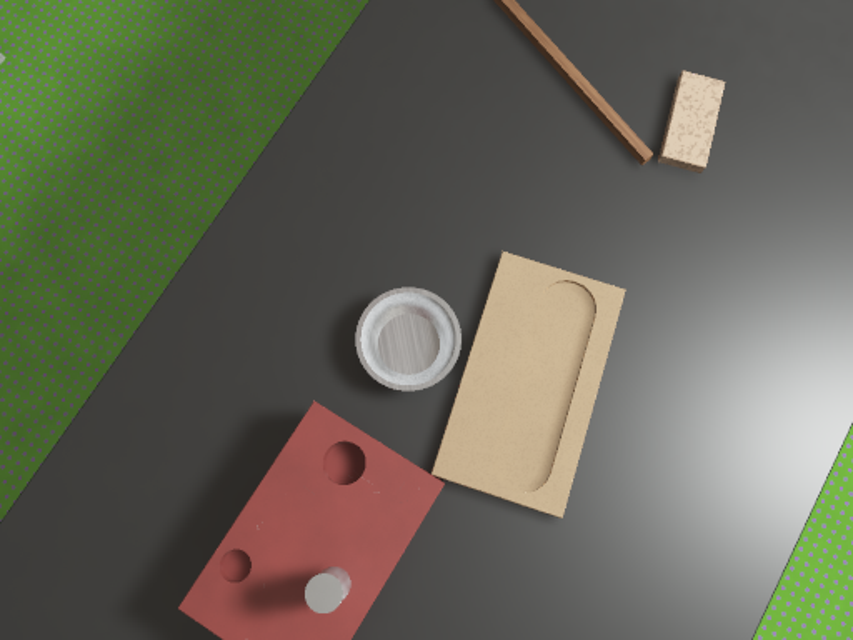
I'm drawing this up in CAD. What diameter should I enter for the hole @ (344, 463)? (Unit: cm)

Approximately 3.1 cm.

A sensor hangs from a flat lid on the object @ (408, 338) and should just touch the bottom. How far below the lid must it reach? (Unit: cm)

Approximately 2.3 cm.

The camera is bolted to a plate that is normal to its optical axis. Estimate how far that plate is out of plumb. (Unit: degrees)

Approximately 77°.

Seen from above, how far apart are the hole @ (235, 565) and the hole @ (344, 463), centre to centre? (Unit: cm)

Approximately 10.3 cm.

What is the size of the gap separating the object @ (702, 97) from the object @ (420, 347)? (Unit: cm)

Approximately 23.3 cm.

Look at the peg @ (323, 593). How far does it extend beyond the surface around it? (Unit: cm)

Approximately 5.5 cm.

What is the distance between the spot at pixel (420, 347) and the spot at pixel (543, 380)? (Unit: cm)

Approximately 10.5 cm.

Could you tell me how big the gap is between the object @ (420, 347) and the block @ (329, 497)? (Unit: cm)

Approximately 4.0 cm.

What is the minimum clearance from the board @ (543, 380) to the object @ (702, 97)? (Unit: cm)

Approximately 12.7 cm.

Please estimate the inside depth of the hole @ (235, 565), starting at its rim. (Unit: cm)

Approximately 1.1 cm.

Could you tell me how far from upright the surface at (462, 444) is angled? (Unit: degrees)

Approximately 90°.

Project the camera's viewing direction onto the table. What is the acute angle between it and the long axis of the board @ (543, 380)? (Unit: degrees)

Approximately 16°.

